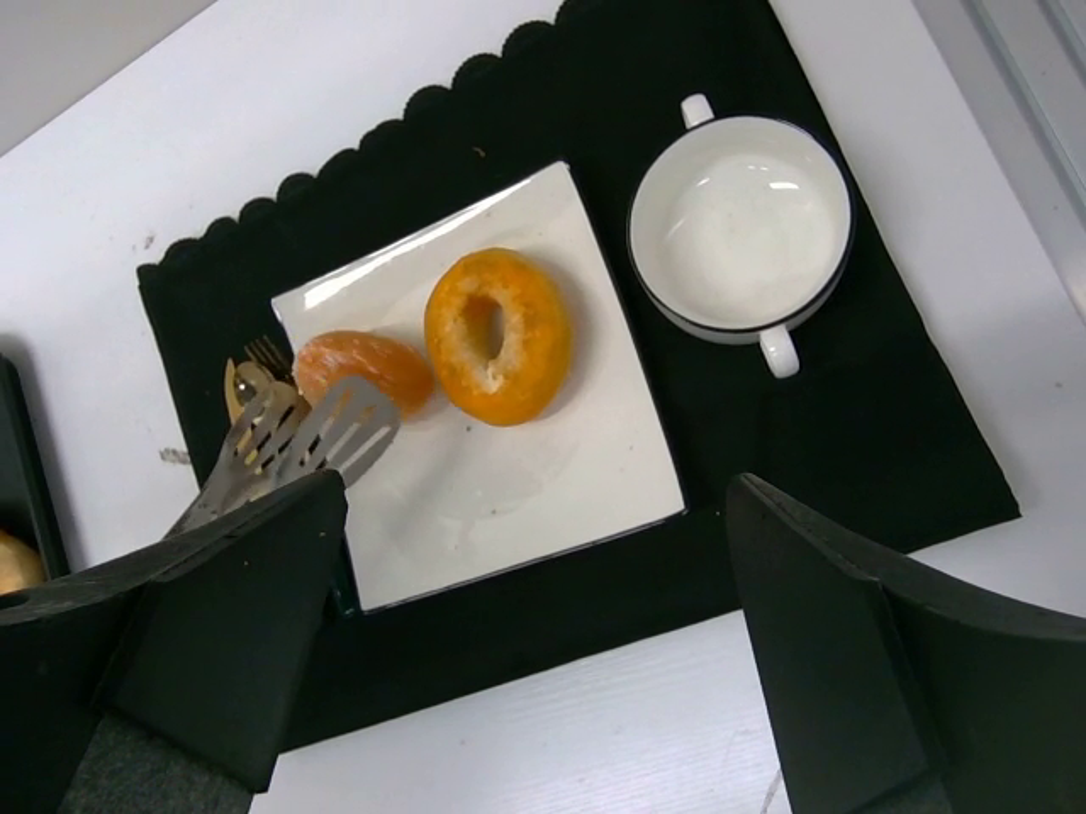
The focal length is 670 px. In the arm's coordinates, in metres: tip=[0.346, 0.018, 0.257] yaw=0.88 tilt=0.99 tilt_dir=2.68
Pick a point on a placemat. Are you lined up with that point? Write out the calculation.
Placemat: at (869, 436)
Spot straight below the gripper: (689, 470)
Gap right in the image ≈ 0.091 m
Gap up in the image ≈ 0.017 m
Image right, in the arm's axes = (cos(yaw), sin(yaw)) = (cos(0.88), sin(0.88)) = (0.637, 0.771)
Image up, in the arm's axes = (-sin(yaw), cos(yaw)) = (-0.771, 0.637)
Move = gap right · image right + gap up · image up = 0.091 · (0.637, 0.771) + 0.017 · (-0.771, 0.637) = (0.045, 0.081) m
New position = tip + move = (0.346, 0.018) + (0.045, 0.081) = (0.391, 0.099) m
Length of the move = √(0.045² + 0.081²) = 0.093 m
Lined up (within 0.02 m)? 0.093 ≥ 0.02, so no
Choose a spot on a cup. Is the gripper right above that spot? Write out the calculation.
Cup: at (740, 216)
Spot straight below the gripper: (689, 470)
Gap right in the image ≈ 0.031 m
Gap up in the image ≈ 0.135 m
Image right, in the arm's axes = (cos(yaw), sin(yaw)) = (cos(0.88), sin(0.88)) = (0.637, 0.771)
Image up, in the arm's axes = (-sin(yaw), cos(yaw)) = (-0.771, 0.637)
Move = gap right · image right + gap up · image up = 0.031 · (0.637, 0.771) + 0.135 · (-0.771, 0.637) = (-0.084, 0.110) m
New position = tip + move = (0.346, 0.018) + (-0.084, 0.110) = (0.262, 0.128) m
Length of the move = √((-0.084)² + 0.110²) = 0.138 m
Lined up (within 0.02 m)? 0.138 ≥ 0.02, so no
